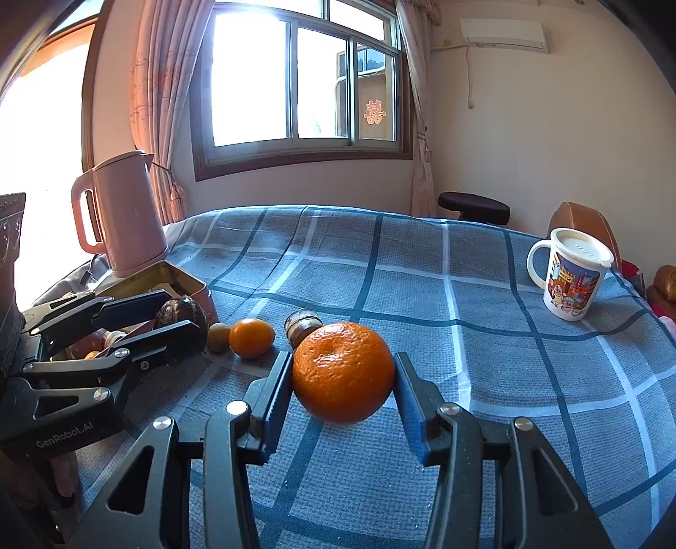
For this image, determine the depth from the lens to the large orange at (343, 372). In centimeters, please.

9.6 centimetres

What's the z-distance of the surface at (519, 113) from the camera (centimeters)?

142.0 centimetres

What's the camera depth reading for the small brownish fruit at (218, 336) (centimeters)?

21.6 centimetres

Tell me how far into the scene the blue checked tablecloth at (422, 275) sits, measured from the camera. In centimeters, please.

34.0 centimetres

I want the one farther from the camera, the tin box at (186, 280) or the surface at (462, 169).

the surface at (462, 169)

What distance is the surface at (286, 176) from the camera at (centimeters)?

135.0 centimetres

